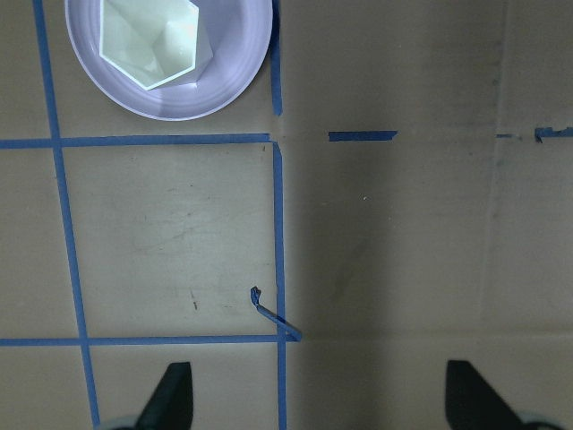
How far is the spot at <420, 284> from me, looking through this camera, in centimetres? 48.7
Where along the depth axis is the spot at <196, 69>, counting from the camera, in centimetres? 39.4
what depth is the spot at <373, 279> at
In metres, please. 0.485
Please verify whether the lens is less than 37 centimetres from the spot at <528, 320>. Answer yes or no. No
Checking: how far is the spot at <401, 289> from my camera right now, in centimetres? 48.9
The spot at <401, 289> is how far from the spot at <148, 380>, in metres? 0.331
